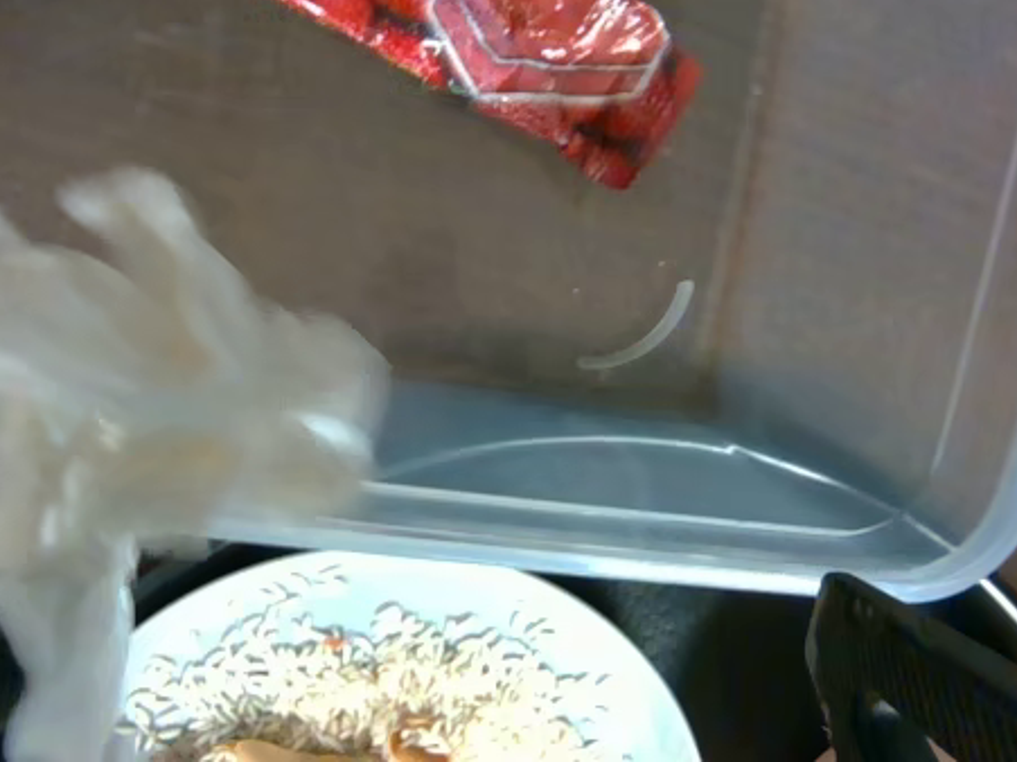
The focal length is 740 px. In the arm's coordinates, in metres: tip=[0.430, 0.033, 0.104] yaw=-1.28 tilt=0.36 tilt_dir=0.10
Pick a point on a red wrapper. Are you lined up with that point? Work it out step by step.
Red wrapper: pixel (506, 16)
Spot straight below the gripper: (430, 441)
Gap right in the image ≈ 0.016 m
Gap up in the image ≈ 0.106 m
Image right, in the arm's axes = (cos(yaw), sin(yaw)) = (cos(-1.28), sin(-1.28)) = (0.287, -0.958)
Image up, in the arm's axes = (-sin(yaw), cos(yaw)) = (0.958, 0.287)
Move = gap right × image right + gap up × image up = 0.016 × (0.287, -0.958) + 0.106 × (0.958, 0.287) = (0.106, 0.015) m
Goal = tip + move = (0.430, 0.033) + (0.106, 0.015) = (0.536, 0.048) m
Distance to move = √(0.106² + 0.015²) = 0.107 m
Lined up (within 0.02 m)? 0.107 ≥ 0.02, so no
